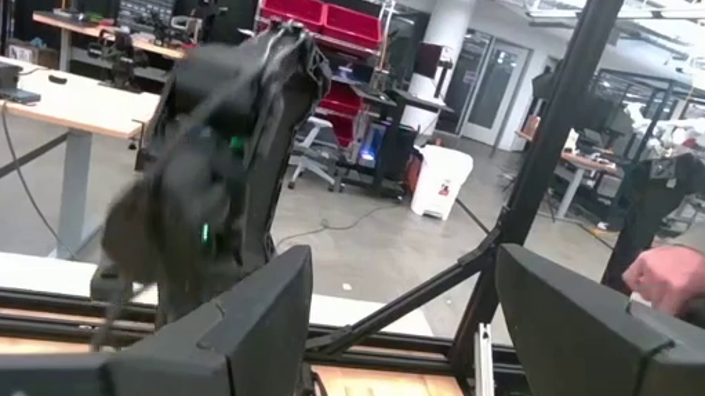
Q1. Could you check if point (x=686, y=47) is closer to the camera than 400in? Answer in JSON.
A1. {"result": true}

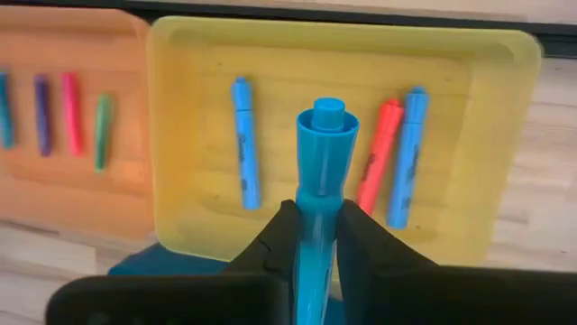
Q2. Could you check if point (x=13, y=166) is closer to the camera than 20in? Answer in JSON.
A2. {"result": true}

